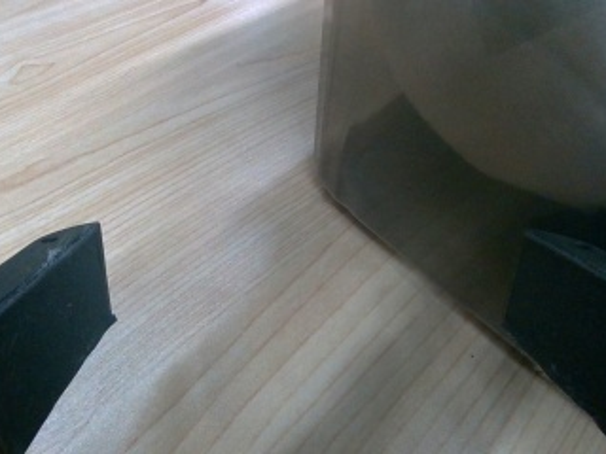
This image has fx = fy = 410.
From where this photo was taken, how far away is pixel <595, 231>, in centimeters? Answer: roughly 8.2 cm
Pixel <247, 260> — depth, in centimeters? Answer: roughly 14.0 cm
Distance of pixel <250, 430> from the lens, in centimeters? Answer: roughly 11.2 cm
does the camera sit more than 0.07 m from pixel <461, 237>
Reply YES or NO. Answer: YES
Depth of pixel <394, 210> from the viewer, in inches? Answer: roughly 4.9 in
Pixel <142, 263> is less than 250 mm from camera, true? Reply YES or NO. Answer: YES
